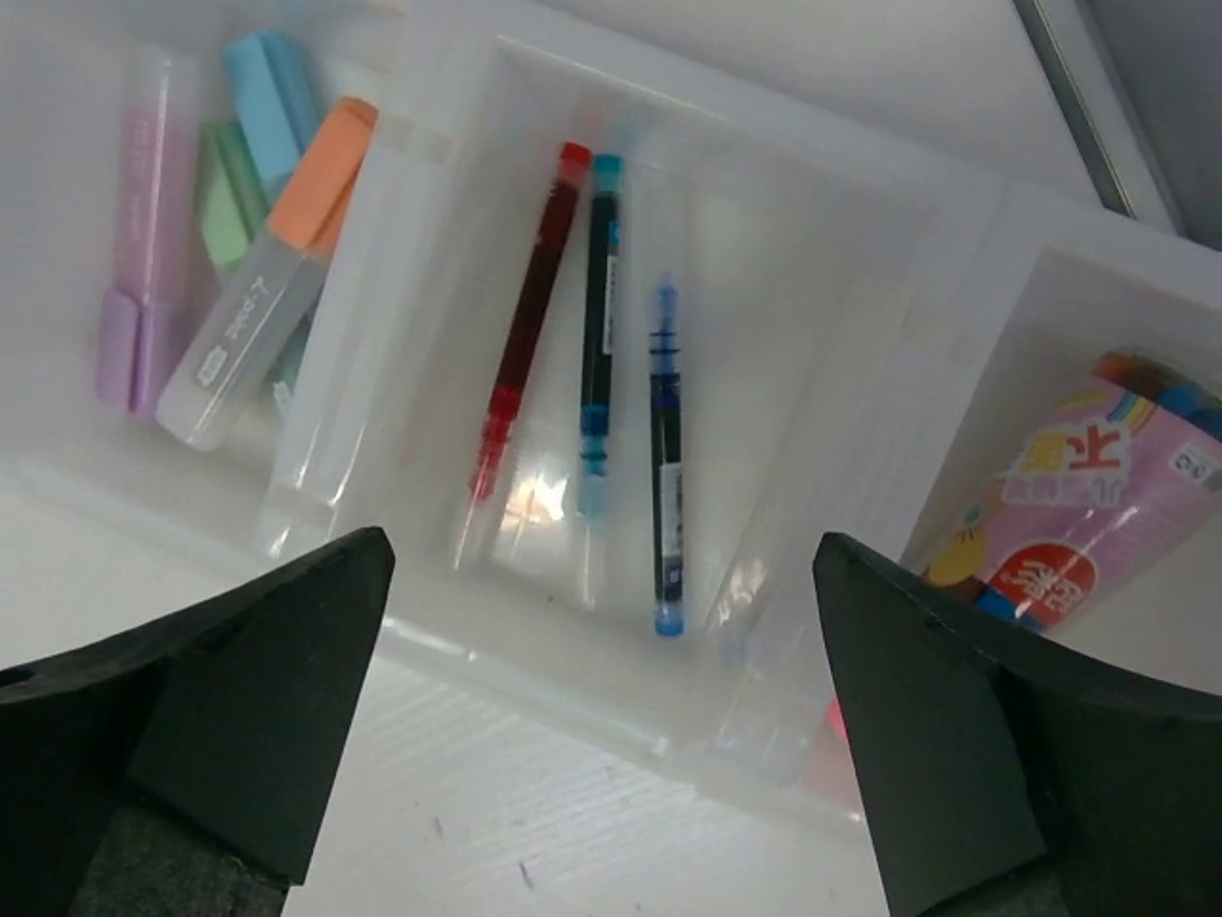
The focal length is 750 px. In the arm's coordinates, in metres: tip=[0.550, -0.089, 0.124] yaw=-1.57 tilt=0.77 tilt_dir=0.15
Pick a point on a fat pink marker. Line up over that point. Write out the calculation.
Fat pink marker: pixel (153, 230)
Spot straight below the gripper: (652, 482)
Offset right in the image: about -0.153 m
Offset up in the image: about 0.078 m
Image right, in the arm's axes = (cos(yaw), sin(yaw)) = (cos(-1.57), sin(-1.57)) = (0.001, -1.000)
Image up, in the arm's axes = (-sin(yaw), cos(yaw)) = (1.000, 0.001)
Move = offset right * image right + offset up * image up = -0.153 * (0.001, -1.000) + 0.078 * (1.000, 0.001) = (0.078, 0.153) m
New position = tip + move = (0.550, -0.089) + (0.078, 0.153) = (0.628, 0.064) m
Distance to move = sqrt(0.078^2 + 0.153^2) = 0.172 m
Already lined up (within 0.02 m)? 0.172 >= 0.02, so no
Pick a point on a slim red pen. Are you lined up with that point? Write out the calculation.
Slim red pen: pixel (526, 325)
Spot straight below the gripper: (652, 482)
Offset right in the image: about -0.040 m
Offset up in the image: about 0.049 m
Image right, in the arm's axes = (cos(yaw), sin(yaw)) = (cos(-1.57), sin(-1.57)) = (0.001, -1.000)
Image up, in the arm's axes = (-sin(yaw), cos(yaw)) = (1.000, 0.001)
Move = offset right * image right + offset up * image up = -0.040 * (0.001, -1.000) + 0.049 * (1.000, 0.001) = (0.049, 0.040) m
New position = tip + move = (0.550, -0.089) + (0.049, 0.040) = (0.599, -0.049) m
Distance to move = sqrt(0.049^2 + 0.040^2) = 0.063 m
Lined up (within 0.02 m)? 0.063 >= 0.02, so no
